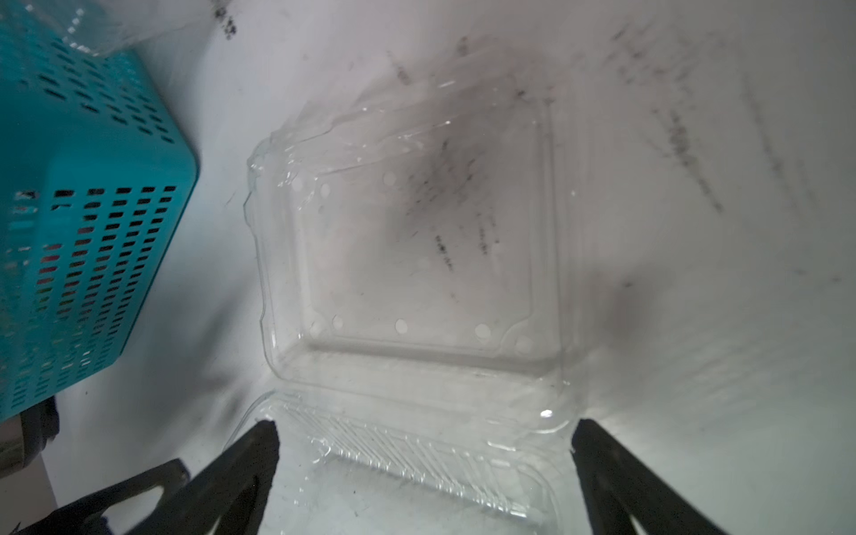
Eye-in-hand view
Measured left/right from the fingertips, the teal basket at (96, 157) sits 8 in to the left.
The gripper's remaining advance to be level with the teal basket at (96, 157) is 5 in.
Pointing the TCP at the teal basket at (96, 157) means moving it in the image up.
